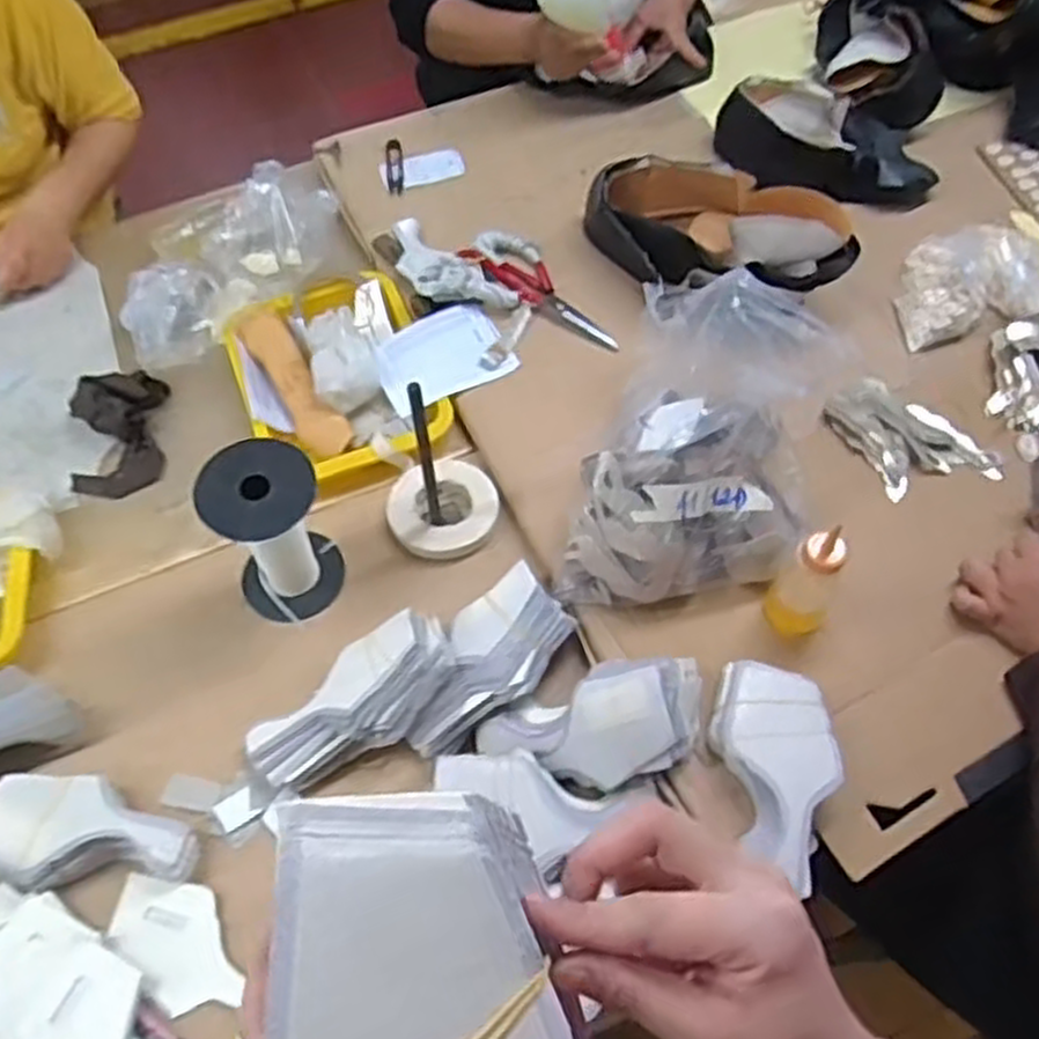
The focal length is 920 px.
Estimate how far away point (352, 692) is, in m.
0.76
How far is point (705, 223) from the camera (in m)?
0.94
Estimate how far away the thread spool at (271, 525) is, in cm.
82.4
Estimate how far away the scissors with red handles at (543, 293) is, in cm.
103.1
